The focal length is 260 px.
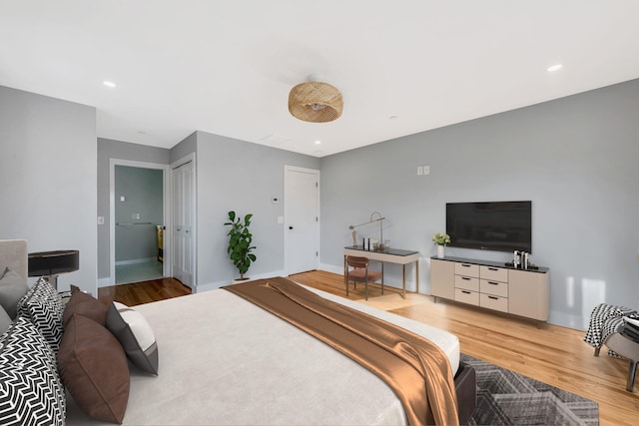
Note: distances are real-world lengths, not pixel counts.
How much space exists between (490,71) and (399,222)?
256cm

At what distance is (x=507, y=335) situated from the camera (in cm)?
275

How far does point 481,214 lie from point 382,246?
5.09 feet

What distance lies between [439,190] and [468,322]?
1.89m

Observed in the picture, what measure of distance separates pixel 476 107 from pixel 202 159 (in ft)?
12.8

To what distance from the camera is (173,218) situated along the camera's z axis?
511 cm

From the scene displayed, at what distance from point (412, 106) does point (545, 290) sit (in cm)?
257

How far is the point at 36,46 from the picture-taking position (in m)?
2.06

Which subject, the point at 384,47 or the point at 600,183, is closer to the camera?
the point at 384,47

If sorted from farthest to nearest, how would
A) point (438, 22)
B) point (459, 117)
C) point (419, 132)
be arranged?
1. point (419, 132)
2. point (459, 117)
3. point (438, 22)

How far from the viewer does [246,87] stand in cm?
269

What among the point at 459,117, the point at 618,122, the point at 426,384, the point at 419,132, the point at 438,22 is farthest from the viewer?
the point at 419,132

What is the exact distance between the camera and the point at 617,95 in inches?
106

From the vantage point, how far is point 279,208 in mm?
5203

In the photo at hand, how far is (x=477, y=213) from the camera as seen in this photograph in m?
3.60

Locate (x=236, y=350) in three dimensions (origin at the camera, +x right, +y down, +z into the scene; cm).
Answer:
(-43, 71, 135)

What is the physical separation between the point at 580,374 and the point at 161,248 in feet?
23.9

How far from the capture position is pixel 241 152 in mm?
4613

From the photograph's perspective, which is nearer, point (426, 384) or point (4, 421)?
point (4, 421)

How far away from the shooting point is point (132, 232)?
6.50 m

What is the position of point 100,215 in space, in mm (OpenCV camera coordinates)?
(-3675, 50, 4398)

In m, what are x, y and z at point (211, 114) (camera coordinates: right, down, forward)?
(-1.42, -1.29, 3.43)

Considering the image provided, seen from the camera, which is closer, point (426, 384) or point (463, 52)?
point (426, 384)
